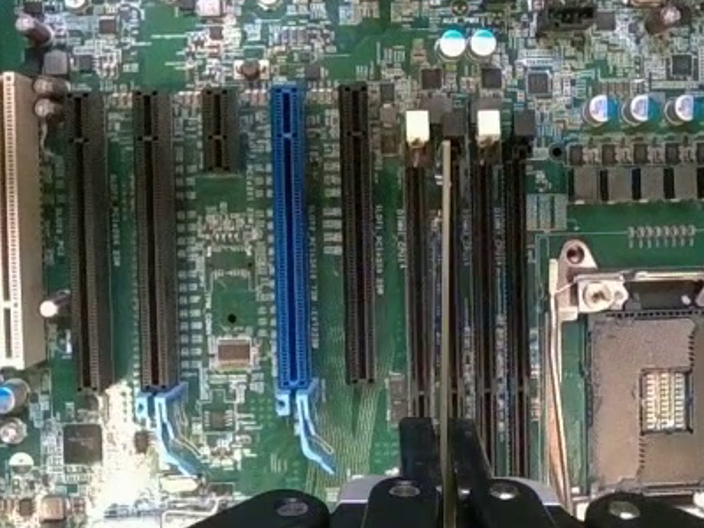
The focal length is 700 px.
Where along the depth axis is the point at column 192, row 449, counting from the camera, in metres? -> 0.221 metres
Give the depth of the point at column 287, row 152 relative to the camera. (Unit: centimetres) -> 20.5 centimetres
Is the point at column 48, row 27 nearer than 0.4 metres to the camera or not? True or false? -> true
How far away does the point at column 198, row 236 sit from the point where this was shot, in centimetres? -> 21.7 centimetres
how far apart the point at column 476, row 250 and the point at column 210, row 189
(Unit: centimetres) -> 8.4 centimetres
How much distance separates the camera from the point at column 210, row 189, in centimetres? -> 21.6 centimetres
